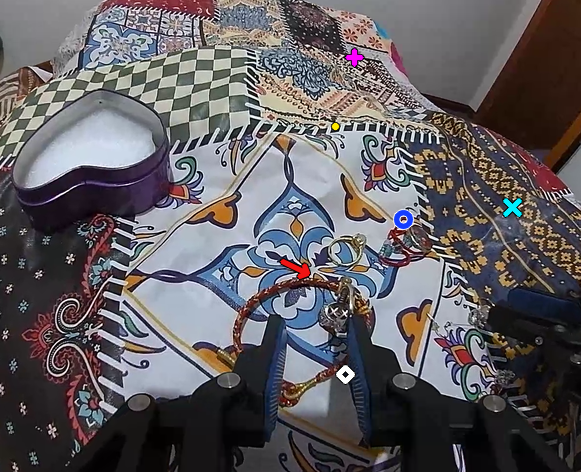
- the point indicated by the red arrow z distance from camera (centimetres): 15.0
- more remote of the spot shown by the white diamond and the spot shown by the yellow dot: spot shown by the yellow dot
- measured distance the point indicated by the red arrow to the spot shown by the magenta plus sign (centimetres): 58.7
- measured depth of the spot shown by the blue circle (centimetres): 19.6
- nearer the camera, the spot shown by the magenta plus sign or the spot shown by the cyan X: spot shown by the cyan X
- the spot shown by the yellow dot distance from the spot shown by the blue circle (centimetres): 8.1
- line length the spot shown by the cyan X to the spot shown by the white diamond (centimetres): 19.6
